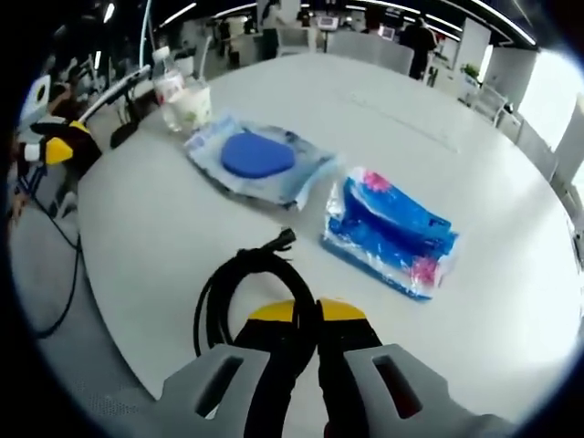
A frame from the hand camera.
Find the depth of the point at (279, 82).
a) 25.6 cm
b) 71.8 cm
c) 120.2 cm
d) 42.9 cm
d)

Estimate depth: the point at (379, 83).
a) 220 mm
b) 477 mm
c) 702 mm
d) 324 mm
b)

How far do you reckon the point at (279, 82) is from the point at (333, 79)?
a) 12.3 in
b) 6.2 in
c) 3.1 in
b)

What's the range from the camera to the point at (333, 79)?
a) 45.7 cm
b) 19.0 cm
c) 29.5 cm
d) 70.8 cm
a)

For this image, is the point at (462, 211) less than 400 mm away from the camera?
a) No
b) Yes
b)

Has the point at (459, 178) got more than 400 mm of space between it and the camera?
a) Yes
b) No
b)

